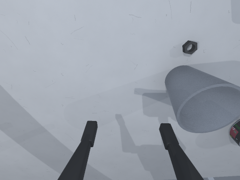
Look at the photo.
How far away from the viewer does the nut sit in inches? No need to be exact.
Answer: About 7 inches.
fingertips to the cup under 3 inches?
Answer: No.
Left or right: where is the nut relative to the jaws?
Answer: Right.
